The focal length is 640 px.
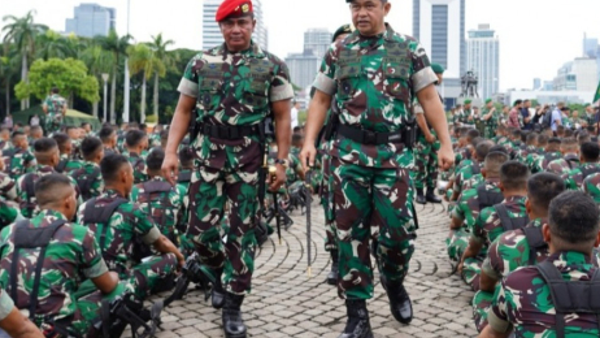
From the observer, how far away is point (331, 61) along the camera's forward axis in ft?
15.0

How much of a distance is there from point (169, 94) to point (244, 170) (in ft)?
231

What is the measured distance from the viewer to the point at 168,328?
16.6 feet

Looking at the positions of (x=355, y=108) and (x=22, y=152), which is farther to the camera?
(x=22, y=152)

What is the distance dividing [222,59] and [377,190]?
5.20ft

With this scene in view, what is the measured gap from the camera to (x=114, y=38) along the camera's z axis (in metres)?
64.2

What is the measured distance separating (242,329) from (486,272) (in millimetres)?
1866

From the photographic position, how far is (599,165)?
7324 millimetres

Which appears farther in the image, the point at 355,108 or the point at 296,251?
the point at 296,251

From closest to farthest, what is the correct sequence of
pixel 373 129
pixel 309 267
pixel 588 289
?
1. pixel 588 289
2. pixel 373 129
3. pixel 309 267

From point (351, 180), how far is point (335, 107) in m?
0.59

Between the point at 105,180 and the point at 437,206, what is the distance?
791cm

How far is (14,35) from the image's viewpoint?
2402 inches

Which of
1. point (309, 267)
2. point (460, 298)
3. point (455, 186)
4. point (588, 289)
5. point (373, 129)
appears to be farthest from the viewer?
point (455, 186)

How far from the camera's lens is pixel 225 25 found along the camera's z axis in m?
4.83

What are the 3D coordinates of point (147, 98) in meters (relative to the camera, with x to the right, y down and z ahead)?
(-16.64, -7.75, 71.02)

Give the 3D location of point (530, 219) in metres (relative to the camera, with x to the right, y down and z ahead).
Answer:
(1.55, 0.34, 4.20)

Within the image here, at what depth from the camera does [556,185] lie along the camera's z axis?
385 cm

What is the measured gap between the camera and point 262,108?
4.89 meters

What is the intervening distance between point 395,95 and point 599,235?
1.81 meters

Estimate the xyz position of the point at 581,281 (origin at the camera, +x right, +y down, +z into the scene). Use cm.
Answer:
(124, 49, 274)

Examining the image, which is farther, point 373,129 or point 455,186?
point 455,186

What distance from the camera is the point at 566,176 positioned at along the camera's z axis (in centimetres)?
735
